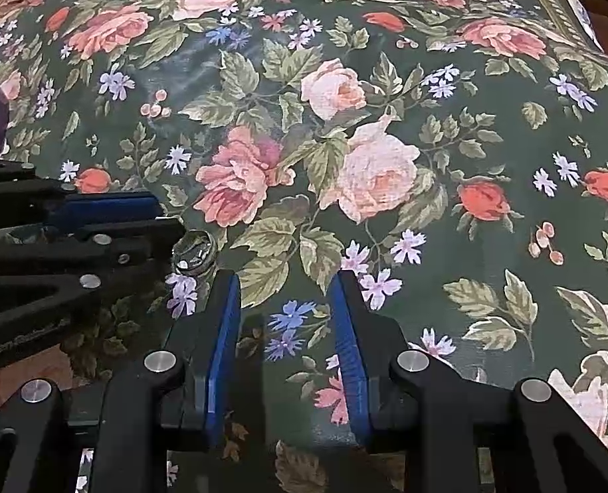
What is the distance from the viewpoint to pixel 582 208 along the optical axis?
0.408 ft

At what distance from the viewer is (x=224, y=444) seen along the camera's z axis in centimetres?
11.7

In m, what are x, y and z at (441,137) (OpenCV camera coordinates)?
(0.055, -0.042, 0.154)

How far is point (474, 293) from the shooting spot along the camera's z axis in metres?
0.111

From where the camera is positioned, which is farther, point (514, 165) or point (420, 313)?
point (514, 165)

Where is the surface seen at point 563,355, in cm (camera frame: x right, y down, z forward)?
(7.2, 3.3, 9.6)

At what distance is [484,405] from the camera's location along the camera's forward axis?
73mm

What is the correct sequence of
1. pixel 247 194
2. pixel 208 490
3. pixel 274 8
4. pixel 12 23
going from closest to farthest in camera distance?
pixel 208 490 < pixel 247 194 < pixel 274 8 < pixel 12 23

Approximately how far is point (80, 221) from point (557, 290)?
18.3 centimetres

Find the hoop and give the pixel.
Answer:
(197, 254)

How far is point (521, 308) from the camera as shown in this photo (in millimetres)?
104

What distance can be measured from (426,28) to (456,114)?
106 mm

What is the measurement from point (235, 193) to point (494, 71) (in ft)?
0.455

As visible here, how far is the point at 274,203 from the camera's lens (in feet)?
0.584

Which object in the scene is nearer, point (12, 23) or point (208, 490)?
point (208, 490)

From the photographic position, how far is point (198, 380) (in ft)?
0.254

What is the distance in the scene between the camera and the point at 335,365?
0.113 m

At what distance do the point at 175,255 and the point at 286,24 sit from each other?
5.66 inches
